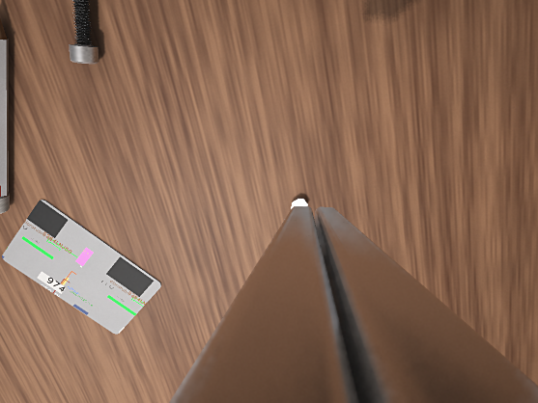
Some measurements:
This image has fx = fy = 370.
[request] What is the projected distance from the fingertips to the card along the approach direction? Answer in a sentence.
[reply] Only counting the approach direction, the card is forward of the fingertip plane by 0.091 metres.
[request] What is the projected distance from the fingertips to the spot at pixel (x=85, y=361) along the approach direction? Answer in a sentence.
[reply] Only counting the approach direction, the spot at pixel (x=85, y=361) is forward of the fingertip plane by 0.091 metres.
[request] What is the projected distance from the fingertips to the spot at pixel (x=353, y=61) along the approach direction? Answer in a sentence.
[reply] Only counting the approach direction, the spot at pixel (x=353, y=61) is forward of the fingertip plane by 0.087 metres.
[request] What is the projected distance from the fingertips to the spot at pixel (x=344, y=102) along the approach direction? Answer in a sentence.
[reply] Only counting the approach direction, the spot at pixel (x=344, y=102) is forward of the fingertip plane by 0.086 metres.
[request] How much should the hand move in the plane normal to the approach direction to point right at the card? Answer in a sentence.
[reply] Before approaching the card, the arm must first move 0.132 metres to the left and 0.081 metres down.
